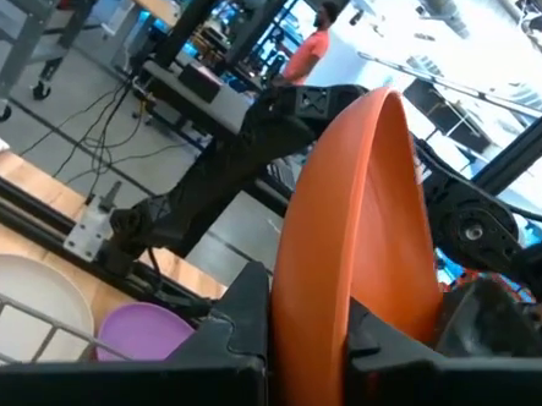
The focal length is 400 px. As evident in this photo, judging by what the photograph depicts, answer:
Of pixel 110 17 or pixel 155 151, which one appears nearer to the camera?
pixel 155 151

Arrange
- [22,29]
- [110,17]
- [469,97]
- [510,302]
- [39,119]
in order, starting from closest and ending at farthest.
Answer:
[510,302] < [22,29] < [39,119] < [110,17] < [469,97]

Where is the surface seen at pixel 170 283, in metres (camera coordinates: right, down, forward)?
(-0.177, 0.140, 0.681)

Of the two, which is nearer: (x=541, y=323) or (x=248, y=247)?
(x=541, y=323)

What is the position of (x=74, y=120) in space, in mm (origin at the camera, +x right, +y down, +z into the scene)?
(-1277, -535, 2482)

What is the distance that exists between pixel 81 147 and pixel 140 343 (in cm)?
207.2

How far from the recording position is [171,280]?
690 mm

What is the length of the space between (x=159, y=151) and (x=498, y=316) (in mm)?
3100

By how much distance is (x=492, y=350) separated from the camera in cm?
21.5

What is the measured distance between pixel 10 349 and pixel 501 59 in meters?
5.04

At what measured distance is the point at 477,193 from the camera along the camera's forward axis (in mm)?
333

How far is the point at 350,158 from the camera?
0.09 meters

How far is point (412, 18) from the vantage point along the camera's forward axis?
453.3cm

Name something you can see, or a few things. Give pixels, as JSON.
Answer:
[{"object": "plate", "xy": [360, 245]}]

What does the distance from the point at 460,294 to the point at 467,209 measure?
0.13 metres

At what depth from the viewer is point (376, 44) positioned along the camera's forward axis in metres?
4.70

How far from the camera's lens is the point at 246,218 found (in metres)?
3.43

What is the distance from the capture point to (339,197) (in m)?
0.08
